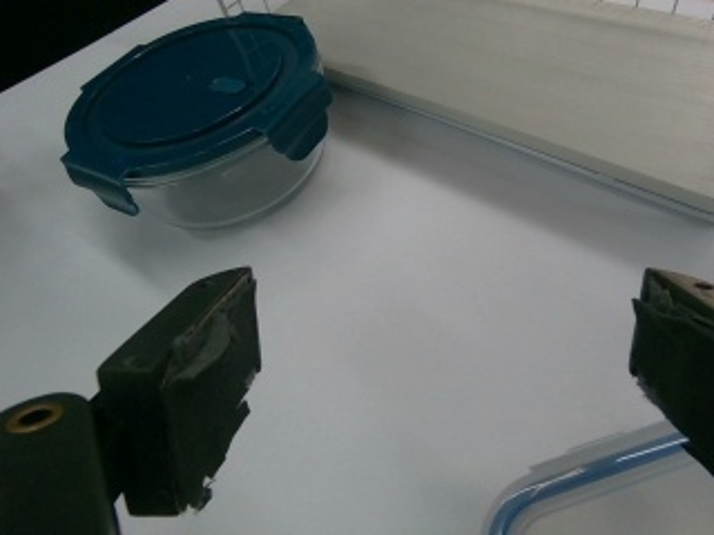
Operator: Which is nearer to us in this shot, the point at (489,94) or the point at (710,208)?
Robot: The point at (710,208).
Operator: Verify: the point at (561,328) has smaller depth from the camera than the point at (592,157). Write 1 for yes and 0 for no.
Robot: 1
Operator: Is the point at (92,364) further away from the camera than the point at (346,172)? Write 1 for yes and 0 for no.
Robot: 0
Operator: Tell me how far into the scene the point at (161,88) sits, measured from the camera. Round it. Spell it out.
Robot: Twenty-eight centimetres.
